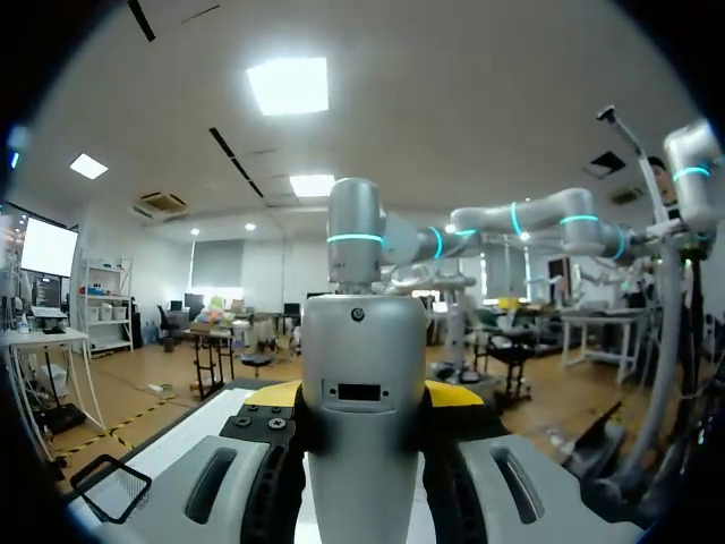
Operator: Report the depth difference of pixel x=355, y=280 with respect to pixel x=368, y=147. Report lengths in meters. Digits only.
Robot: -1.97
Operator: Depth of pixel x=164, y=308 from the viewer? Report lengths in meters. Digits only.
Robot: 3.81
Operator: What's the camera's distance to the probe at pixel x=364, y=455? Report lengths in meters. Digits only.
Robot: 0.07
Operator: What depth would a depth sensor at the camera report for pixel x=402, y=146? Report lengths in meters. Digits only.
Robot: 2.33
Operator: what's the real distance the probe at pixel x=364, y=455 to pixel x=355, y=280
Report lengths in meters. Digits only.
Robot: 0.34
